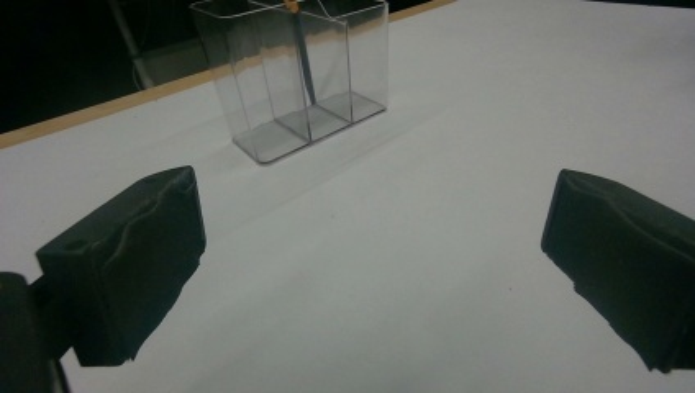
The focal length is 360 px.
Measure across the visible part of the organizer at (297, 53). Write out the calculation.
Actual span ≈ 13.2 cm
Edge pixels: (215, 81), (386, 81)
Span in the image = 386 − 215 = 171 px
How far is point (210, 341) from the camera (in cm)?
15.6
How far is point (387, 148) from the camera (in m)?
0.268
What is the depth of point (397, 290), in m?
0.170
